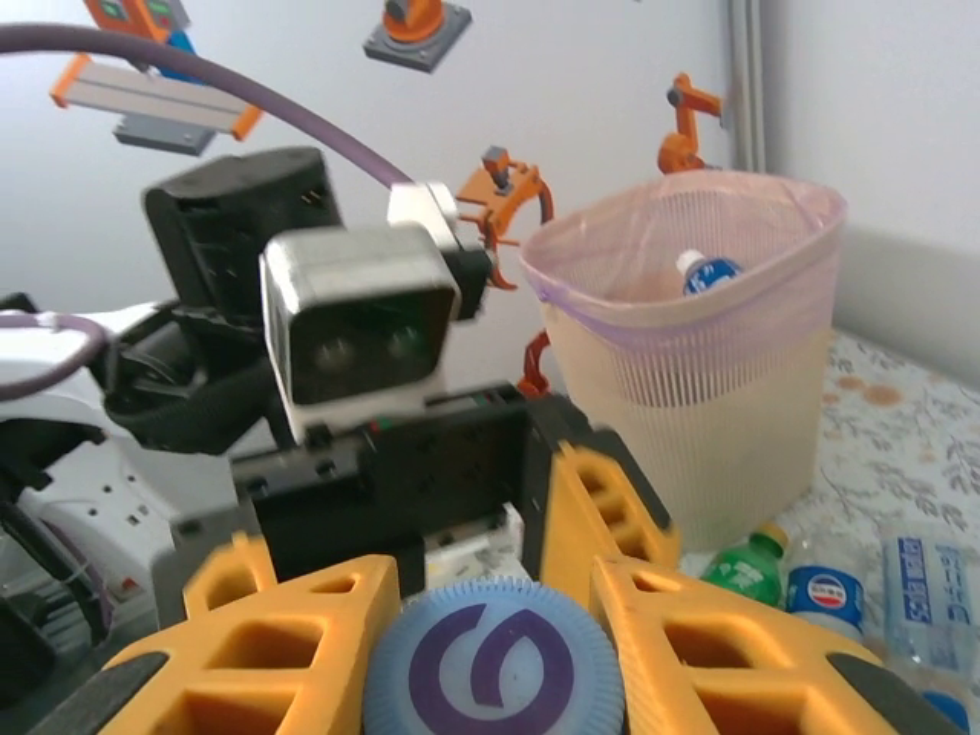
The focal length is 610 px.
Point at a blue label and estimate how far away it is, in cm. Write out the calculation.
Pixel: (824, 590)
Endpoints: (823, 613), (833, 570)
Size in the image = √((833 - 823)² + (613 - 570)²) = 44 px
Actual size ≈ 3.6 cm
Depth = focal length · actual size / size in the image = 610 · 3.6 / 44 = 49.9 cm
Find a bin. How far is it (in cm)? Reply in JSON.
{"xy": [706, 382], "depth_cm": 45.7}
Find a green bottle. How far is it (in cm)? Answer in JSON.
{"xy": [746, 567], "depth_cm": 50.8}
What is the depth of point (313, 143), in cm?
65.3
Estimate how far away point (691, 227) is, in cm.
64.8
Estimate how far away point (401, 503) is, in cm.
19.3
